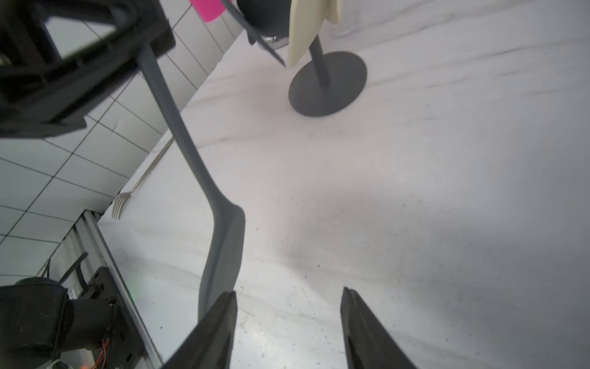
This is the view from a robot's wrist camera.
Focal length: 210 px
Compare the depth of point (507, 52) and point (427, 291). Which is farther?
point (507, 52)
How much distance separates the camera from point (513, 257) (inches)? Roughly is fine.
about 8 inches
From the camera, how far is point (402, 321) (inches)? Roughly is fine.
about 8 inches
